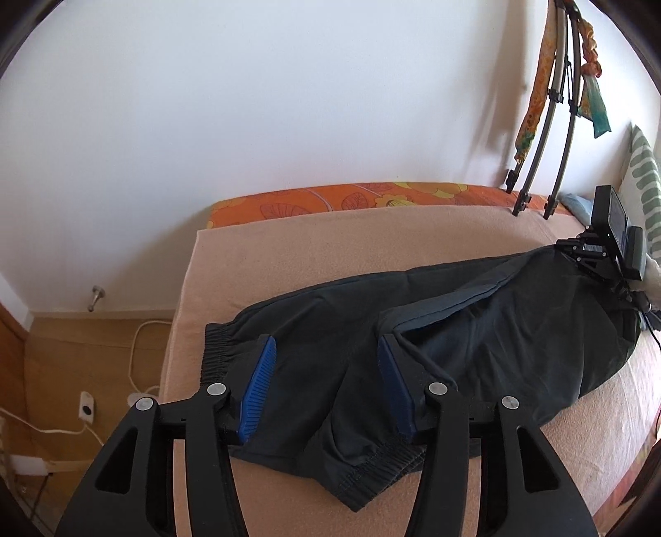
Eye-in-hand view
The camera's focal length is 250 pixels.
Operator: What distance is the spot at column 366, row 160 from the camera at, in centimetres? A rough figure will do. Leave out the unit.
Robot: 36
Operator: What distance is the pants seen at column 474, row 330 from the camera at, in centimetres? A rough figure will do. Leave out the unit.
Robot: 19
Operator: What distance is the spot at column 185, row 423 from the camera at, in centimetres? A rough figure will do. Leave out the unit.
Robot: 6
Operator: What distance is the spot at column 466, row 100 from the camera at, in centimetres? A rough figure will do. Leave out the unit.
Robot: 28
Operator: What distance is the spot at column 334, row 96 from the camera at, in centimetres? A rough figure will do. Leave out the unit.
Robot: 28
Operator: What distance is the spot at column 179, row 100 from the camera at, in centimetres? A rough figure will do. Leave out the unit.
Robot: 24
